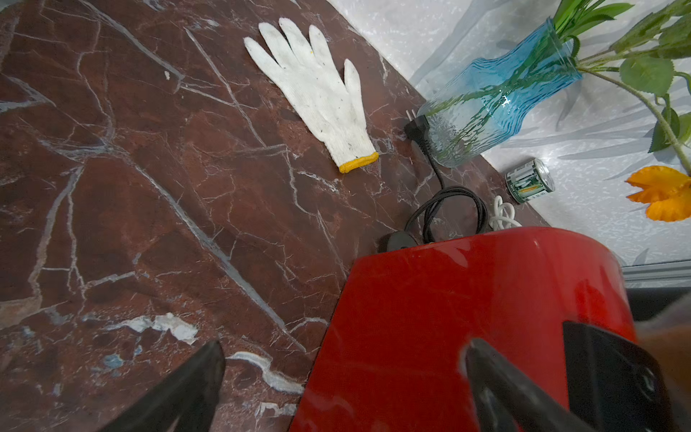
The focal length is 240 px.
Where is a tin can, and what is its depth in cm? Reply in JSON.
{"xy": [529, 180], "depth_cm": 51.5}
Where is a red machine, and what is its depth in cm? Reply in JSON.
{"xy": [526, 288], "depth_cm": 12.8}
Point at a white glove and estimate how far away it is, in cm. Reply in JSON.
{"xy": [327, 101], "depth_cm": 32.0}
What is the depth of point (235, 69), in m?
0.27
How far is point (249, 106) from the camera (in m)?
0.27
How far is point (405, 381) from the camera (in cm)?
15.1
